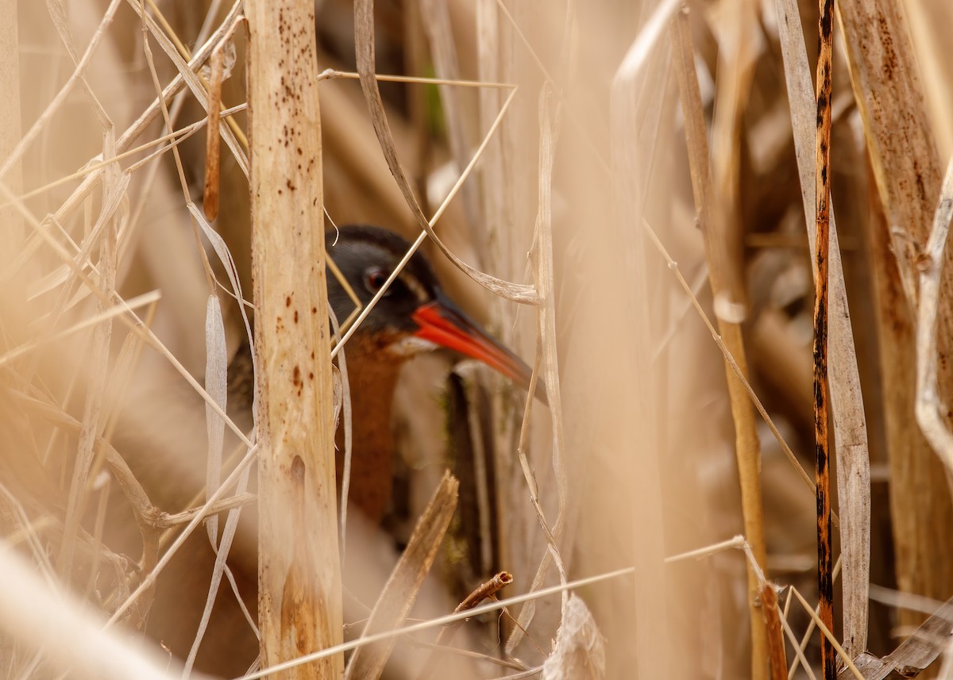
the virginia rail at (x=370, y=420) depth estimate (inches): 14
